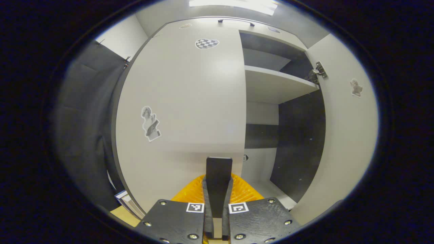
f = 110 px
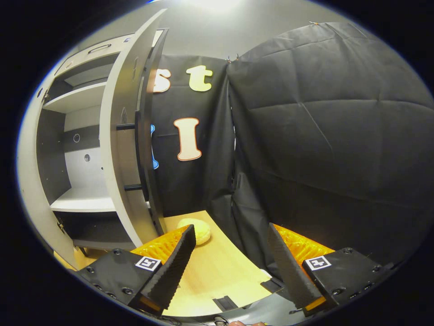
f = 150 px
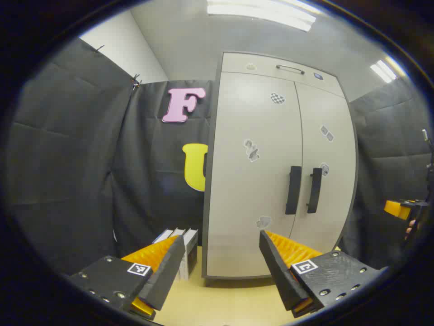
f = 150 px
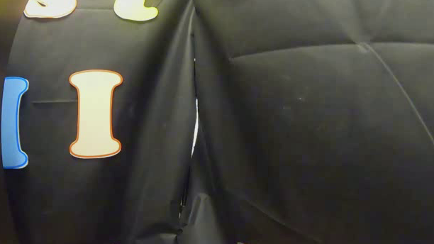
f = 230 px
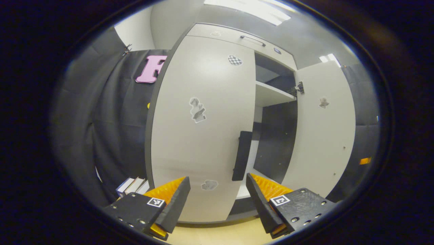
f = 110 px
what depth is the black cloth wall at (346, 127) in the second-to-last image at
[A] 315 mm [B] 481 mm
A
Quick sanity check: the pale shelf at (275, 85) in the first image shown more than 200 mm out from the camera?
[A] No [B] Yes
B
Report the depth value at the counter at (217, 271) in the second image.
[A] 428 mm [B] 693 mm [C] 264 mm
A
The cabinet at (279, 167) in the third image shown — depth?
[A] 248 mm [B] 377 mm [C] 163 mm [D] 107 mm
B
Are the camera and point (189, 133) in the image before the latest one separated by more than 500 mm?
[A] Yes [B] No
A
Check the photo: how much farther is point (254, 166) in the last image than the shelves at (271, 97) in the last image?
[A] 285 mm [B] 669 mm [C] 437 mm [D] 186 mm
D
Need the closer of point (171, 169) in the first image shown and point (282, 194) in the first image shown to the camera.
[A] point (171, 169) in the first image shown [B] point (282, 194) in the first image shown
A
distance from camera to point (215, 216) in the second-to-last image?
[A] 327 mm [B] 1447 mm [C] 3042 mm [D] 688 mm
D
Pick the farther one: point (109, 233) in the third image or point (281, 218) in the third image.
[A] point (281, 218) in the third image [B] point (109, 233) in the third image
B
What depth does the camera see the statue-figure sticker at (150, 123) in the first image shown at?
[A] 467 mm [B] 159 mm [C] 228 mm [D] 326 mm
B
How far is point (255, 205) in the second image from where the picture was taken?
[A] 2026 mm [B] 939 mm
B
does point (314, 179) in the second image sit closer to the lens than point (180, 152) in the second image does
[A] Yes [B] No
A
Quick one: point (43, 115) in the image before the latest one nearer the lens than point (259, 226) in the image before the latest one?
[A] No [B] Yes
A
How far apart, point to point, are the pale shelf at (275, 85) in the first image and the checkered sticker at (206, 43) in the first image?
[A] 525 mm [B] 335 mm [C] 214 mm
C
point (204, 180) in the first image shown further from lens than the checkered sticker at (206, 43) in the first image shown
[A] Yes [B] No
B
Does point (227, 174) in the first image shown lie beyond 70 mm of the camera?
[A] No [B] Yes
B
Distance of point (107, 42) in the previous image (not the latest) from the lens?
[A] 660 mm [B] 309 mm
A
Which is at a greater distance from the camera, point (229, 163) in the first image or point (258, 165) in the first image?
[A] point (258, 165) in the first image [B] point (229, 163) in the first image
A
